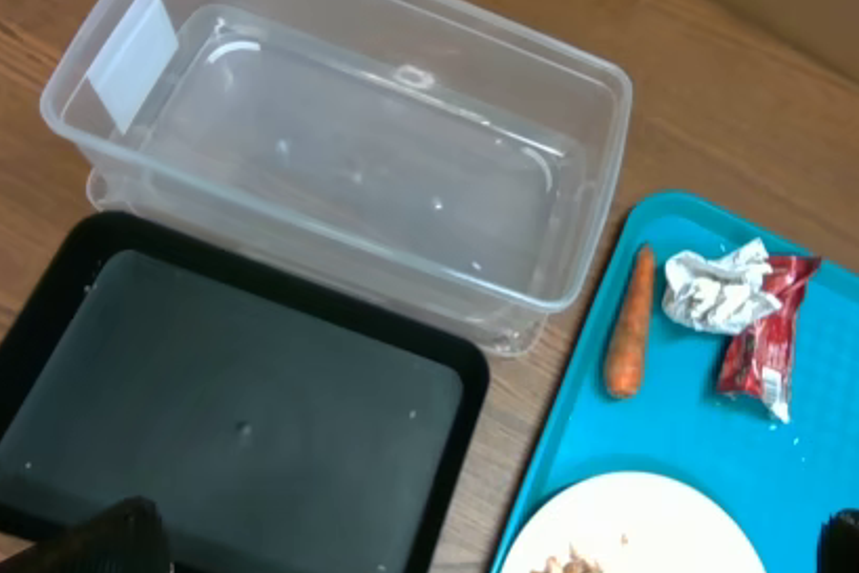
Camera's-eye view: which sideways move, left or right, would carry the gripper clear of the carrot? Left
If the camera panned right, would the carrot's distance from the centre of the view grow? No
